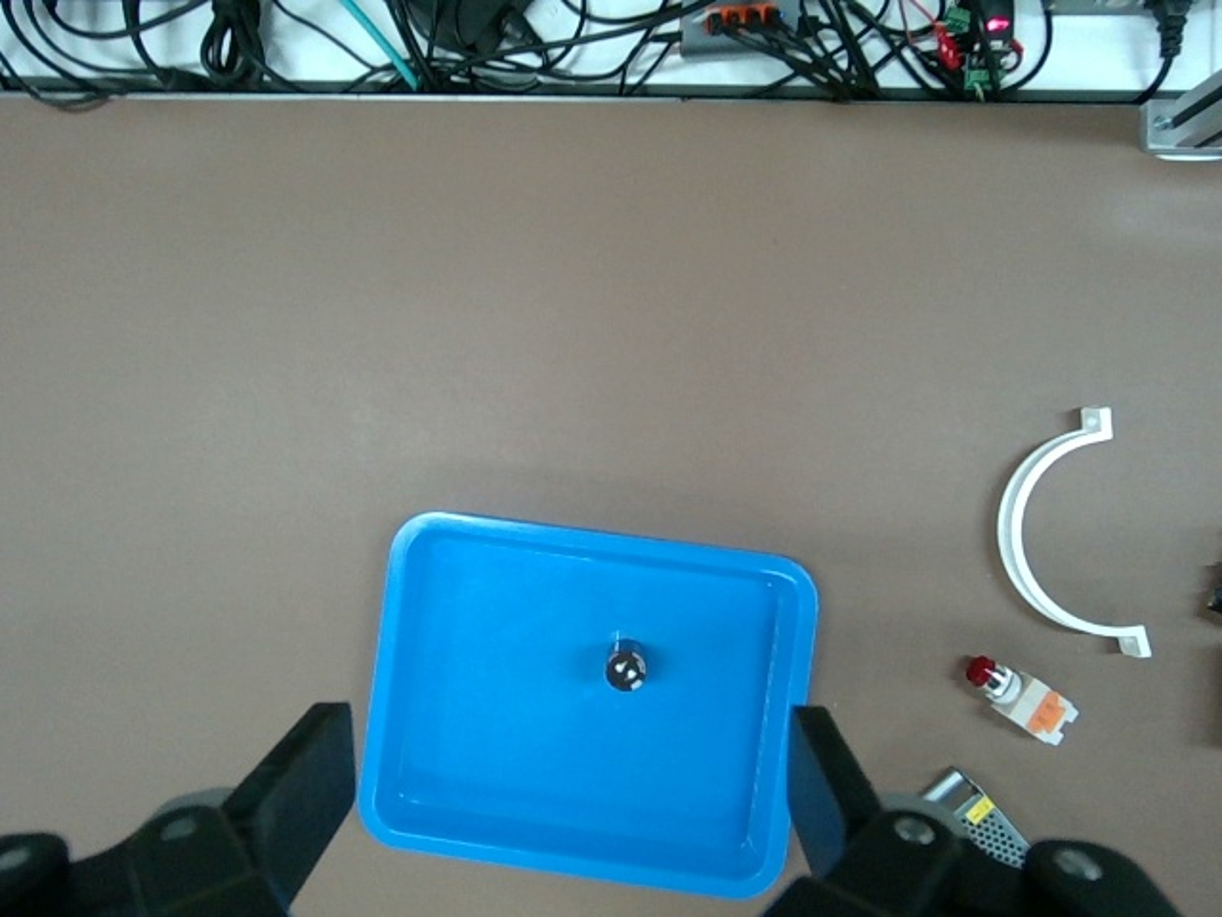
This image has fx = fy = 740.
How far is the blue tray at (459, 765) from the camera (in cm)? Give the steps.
Physical size ≈ 26.7 cm
Edges: (566, 873), (610, 534)
Size in the image = sqrt((610 - 566)^2 + (873 - 534)^2) = 342 px
Depth = focal length * physical size / size in the image = 740 * 26.7 / 342 = 57.8 cm
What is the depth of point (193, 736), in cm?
60.5
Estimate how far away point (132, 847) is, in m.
0.101
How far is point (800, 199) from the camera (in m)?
0.607
